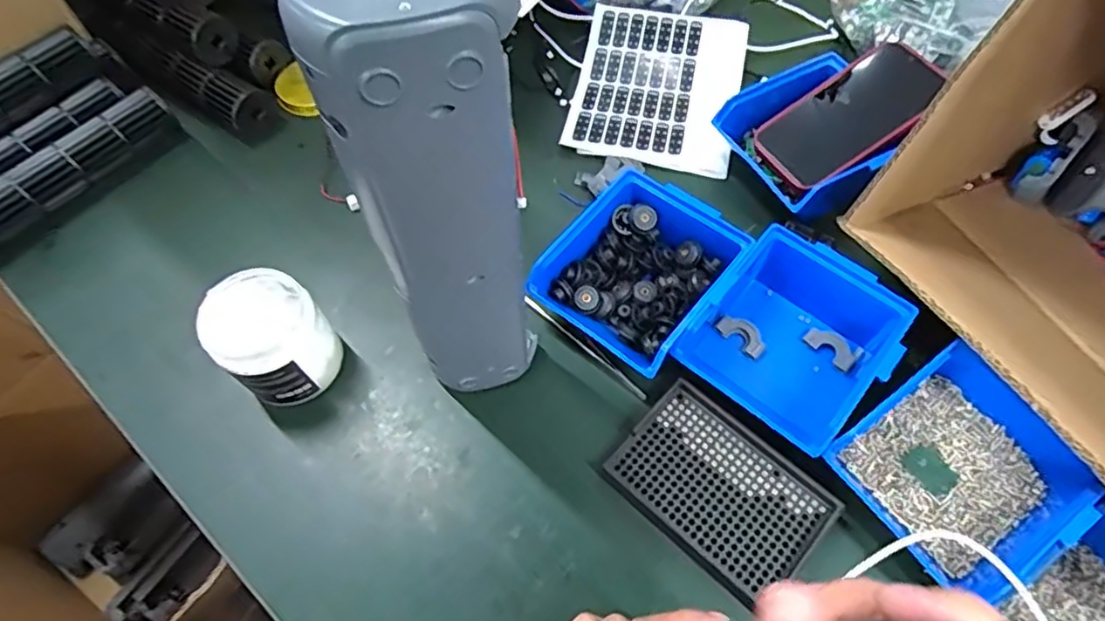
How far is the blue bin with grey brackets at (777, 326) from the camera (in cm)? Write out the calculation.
Opposite edges: (733, 271), (887, 379)
Physical span ≈ 13.8 cm
Apparent span = √((887 - 733)² + (379 - 271)²) = 188 px
Focal length ≈ 620 px
Distance = focal length × physical span / apparent span = 620 × 13.8 / 188 = 45.5 cm
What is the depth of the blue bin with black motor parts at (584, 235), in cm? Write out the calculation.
Opposite edges: (689, 194), (585, 333)
Physical span ≈ 13.4 cm
Apparent span = √((689 - 585)² + (333 - 194)²) = 174 px
Distance = focal length × physical span / apparent span = 620 × 13.4 / 174 = 47.7 cm
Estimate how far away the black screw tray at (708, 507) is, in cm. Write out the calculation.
Opposite edges: (640, 420), (803, 563)
Physical span ≈ 14.7 cm
Apparent span = √((803 - 640)² + (563 - 420)²) = 217 px
Distance = focal length × physical span / apparent span = 620 × 14.7 / 217 = 42.0 cm
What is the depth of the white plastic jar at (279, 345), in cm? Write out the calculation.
Opposite edges: (216, 283), (325, 391)
Physical span ≈ 11.2 cm
Apparent span = √((325 - 216)² + (391 - 283)²) = 153 px
Distance = focal length × physical span / apparent span = 620 × 11.2 / 153 = 45.4 cm
